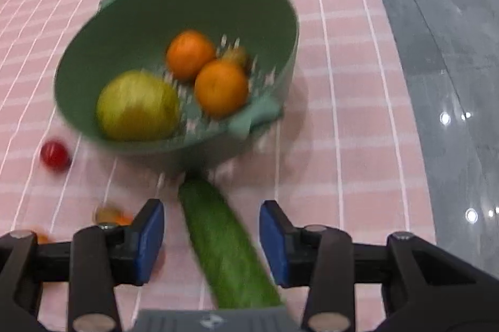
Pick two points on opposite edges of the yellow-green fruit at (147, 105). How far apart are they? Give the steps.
Real size ≈ 6.9 cm
Edge pixels: (95, 106), (180, 105)
Apparent size = √((180 - 95)² + (106 - 105)²) = 85 px
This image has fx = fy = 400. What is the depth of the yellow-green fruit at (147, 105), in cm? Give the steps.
Depth = focal length · real size / apparent size = 400 · 6.9 / 85 = 32.5 cm
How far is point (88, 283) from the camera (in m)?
0.069
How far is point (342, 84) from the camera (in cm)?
33.2
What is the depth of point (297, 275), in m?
0.095
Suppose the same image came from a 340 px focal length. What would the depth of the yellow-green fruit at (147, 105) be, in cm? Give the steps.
Depth = focal length · real size / apparent size = 340 · 6.9 / 85 = 27.6 cm
